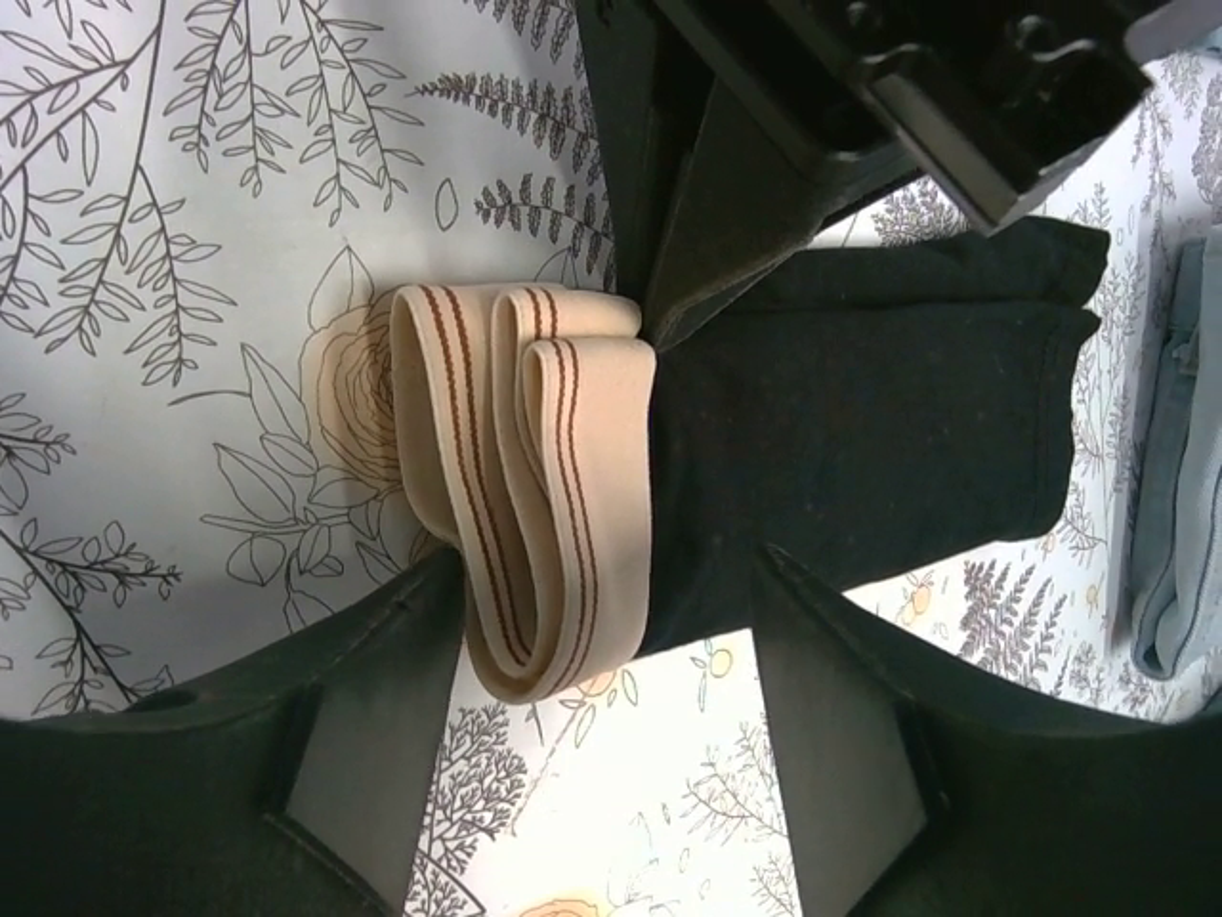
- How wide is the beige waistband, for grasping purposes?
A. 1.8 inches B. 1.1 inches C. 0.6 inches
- A
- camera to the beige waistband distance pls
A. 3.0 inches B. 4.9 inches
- B
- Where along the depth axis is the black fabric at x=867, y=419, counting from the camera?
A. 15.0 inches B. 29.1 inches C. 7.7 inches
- C
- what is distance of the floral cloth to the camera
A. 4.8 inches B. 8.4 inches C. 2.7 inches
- A
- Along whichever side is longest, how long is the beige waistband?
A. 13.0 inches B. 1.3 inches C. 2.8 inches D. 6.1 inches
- C
